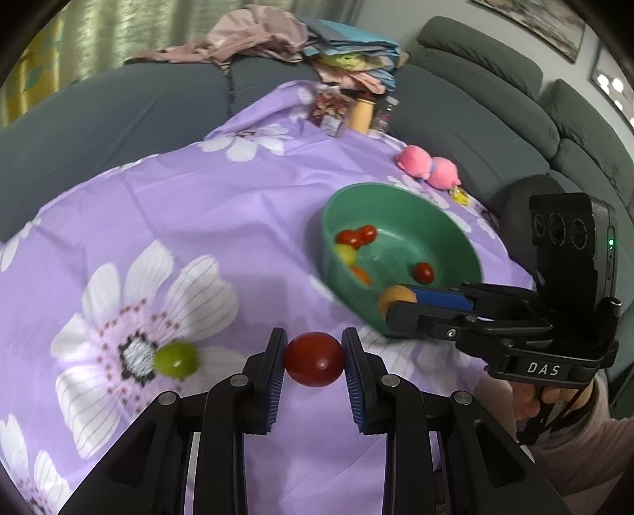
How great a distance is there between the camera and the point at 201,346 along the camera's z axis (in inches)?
7.93

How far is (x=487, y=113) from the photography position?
0.558m

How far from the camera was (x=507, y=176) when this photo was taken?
0.538 m

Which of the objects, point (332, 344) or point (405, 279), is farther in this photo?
point (405, 279)

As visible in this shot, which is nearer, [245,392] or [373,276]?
[245,392]

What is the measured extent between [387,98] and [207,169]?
0.607m

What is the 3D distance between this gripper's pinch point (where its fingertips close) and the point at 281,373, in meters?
0.035

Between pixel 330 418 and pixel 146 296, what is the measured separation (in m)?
0.202

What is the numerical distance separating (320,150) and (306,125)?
139 millimetres

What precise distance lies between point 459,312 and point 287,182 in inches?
12.93

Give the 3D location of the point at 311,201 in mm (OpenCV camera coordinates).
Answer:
(-6, -107, 360)

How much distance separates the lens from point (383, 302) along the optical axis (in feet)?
0.472

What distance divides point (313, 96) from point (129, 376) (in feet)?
2.300

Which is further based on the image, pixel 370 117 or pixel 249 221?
pixel 370 117

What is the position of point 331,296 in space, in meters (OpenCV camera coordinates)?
(0.015, 0.024, 0.237)

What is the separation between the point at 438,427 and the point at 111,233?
377 mm

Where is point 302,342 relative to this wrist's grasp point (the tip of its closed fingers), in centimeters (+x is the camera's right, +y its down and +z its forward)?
(-0.6, -0.2, -2.0)

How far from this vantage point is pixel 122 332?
0.167 m

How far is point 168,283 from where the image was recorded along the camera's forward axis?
20.5 cm

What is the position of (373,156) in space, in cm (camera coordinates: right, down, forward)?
(15.3, -30.1, 57.8)

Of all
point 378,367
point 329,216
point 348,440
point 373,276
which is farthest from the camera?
point 373,276

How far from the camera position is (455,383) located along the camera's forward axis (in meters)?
0.213

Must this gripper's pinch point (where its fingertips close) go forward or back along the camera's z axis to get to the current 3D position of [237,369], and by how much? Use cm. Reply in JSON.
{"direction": "forward", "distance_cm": 6.8}

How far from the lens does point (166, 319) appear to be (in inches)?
7.62

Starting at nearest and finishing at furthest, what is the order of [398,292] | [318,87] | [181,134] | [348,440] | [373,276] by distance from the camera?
1. [398,292]
2. [348,440]
3. [373,276]
4. [181,134]
5. [318,87]

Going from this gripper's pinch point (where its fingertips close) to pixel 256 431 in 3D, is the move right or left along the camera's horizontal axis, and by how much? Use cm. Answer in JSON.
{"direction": "left", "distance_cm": 1.9}

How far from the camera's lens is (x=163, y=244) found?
241 mm
